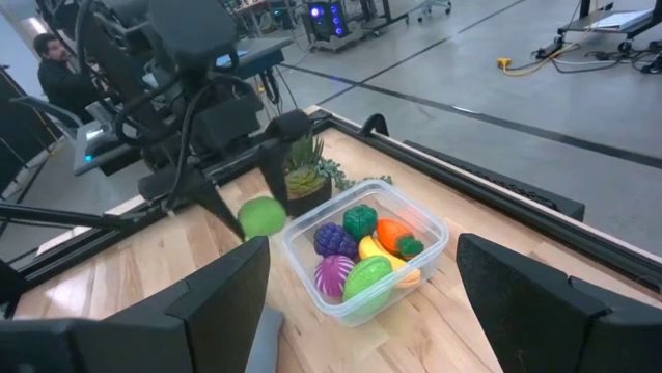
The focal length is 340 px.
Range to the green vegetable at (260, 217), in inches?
13.5
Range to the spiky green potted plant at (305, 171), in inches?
21.4
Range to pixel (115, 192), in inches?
118.1
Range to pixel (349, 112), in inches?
121.5
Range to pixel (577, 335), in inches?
2.4
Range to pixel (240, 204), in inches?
26.5
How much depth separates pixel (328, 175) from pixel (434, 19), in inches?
167.3
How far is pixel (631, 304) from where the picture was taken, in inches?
2.4
